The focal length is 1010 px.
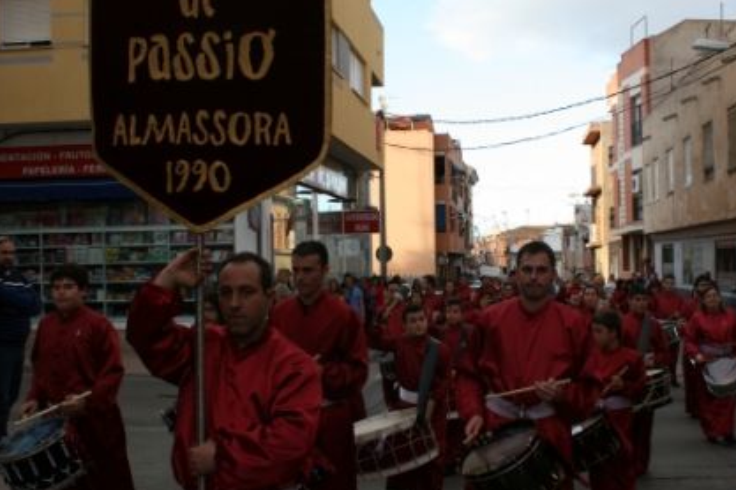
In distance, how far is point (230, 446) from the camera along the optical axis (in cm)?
324

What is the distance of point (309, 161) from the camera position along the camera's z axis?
3.82 m

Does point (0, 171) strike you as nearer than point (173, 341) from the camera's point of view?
No

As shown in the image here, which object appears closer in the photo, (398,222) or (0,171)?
(0,171)

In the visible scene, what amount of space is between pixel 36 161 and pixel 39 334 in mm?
14870

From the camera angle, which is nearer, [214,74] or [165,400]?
[214,74]

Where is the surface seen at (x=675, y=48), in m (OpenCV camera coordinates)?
(11.28, -7.24, 36.44)

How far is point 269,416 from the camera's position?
3.36 meters

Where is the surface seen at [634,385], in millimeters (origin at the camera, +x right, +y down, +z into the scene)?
(1945, 1025, 7235)

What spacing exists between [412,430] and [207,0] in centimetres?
321

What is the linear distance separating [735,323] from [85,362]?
21.2ft

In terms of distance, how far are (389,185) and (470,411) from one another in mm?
52940

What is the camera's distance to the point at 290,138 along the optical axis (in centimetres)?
382

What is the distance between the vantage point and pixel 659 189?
32.6 metres

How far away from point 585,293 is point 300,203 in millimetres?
12134

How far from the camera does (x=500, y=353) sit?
16.6ft

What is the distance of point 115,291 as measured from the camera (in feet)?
69.9

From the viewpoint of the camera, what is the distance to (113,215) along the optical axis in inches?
830

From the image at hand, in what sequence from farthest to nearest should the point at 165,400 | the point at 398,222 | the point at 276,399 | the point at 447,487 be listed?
1. the point at 398,222
2. the point at 165,400
3. the point at 447,487
4. the point at 276,399

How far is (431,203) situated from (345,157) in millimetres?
31482

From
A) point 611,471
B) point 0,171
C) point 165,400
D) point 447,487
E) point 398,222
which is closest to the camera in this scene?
point 611,471

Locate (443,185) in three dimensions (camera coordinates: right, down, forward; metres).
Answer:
(4.72, -3.67, 62.53)

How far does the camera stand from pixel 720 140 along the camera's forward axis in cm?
2441
